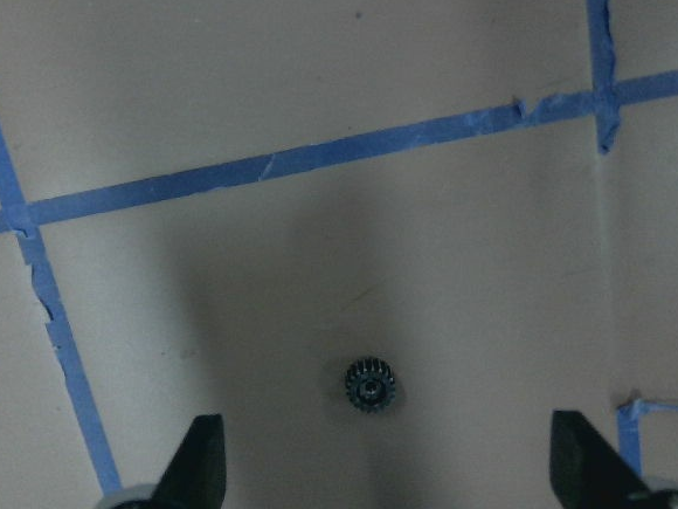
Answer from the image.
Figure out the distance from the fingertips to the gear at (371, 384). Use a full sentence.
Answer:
From the end effector fingertips to the gear at (371, 384) it is 8.1 cm.
